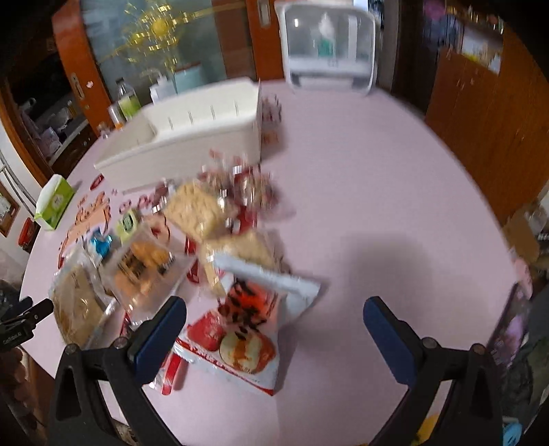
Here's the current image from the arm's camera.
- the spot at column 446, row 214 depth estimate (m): 0.239
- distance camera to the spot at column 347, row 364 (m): 0.163
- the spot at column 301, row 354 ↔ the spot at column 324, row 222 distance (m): 0.153
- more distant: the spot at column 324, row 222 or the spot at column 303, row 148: spot at column 303, row 148
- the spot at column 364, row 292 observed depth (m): 0.200
